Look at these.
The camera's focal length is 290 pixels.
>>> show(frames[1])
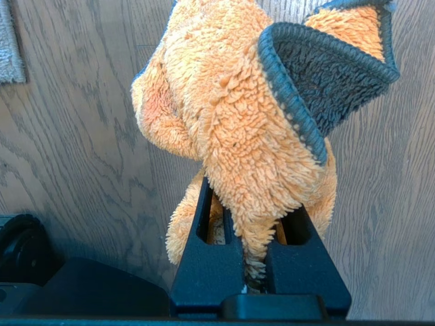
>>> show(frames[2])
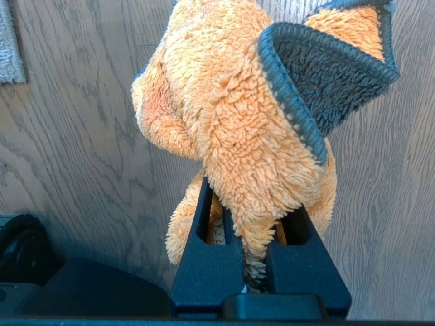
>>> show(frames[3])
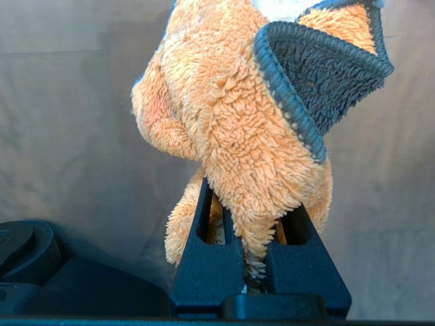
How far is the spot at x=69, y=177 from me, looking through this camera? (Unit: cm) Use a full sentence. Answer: The range from the camera to the spot at x=69, y=177 is 46.1 cm.
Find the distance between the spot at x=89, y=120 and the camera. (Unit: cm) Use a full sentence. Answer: Along the camera's viewing axis, the spot at x=89, y=120 is 42.2 cm out.
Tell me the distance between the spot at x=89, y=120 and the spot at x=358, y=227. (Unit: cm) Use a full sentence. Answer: The Euclidean distance from the spot at x=89, y=120 to the spot at x=358, y=227 measures 46.8 cm.
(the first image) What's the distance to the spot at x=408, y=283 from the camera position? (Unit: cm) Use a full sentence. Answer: The camera's distance to the spot at x=408, y=283 comes out to 55.6 cm.
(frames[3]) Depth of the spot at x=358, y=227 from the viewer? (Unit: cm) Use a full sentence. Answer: Along the camera's viewing axis, the spot at x=358, y=227 is 49.5 cm out.
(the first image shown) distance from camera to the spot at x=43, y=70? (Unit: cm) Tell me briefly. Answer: The spot at x=43, y=70 is at a depth of 39.2 cm.
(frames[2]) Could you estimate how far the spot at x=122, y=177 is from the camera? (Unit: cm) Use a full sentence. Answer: The spot at x=122, y=177 appears at a camera distance of 46.3 cm.
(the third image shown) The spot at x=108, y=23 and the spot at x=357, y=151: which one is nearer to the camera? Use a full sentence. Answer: Comparing the spot at x=108, y=23 and the spot at x=357, y=151, the smaller distance from the camera belongs to the spot at x=108, y=23.
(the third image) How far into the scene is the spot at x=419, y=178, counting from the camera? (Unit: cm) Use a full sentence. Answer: The estimated depth of the spot at x=419, y=178 from the camera is 45.7 cm.
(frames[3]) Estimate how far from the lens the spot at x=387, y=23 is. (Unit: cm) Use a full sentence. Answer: The spot at x=387, y=23 has a depth from the camera of 36.9 cm.
